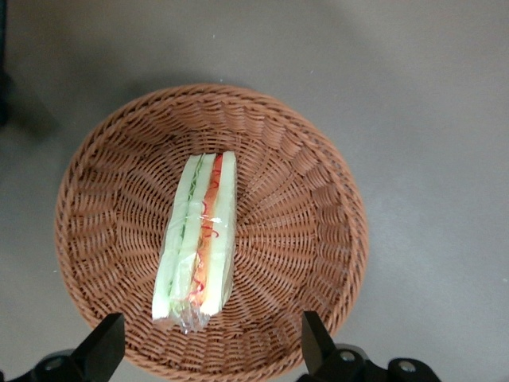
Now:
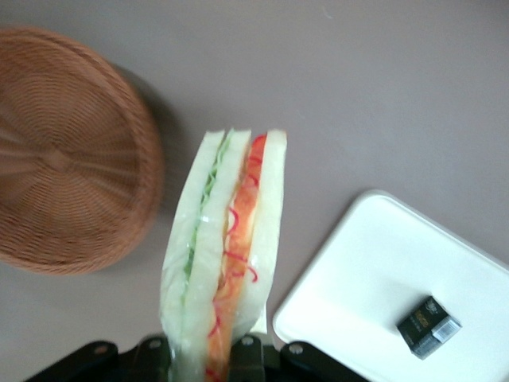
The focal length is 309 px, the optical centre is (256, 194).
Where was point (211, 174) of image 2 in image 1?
moved
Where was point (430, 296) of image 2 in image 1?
out of view
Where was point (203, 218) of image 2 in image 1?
moved
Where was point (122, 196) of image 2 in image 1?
[268, 302]
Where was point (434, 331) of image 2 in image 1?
out of view
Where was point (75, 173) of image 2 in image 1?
hidden
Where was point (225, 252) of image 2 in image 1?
moved
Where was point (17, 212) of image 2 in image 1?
[133, 276]
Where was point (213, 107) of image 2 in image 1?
[413, 241]
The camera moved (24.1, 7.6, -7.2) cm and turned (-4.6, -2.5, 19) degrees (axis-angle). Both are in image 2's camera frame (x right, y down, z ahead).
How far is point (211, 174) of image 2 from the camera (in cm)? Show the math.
Same point in image 1: it moved, so can't triangulate
Depth by eye ~ 13.4 cm
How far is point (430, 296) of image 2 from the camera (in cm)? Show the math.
Same point in image 1: out of view, so can't triangulate
Depth by eye ~ 44.8 cm
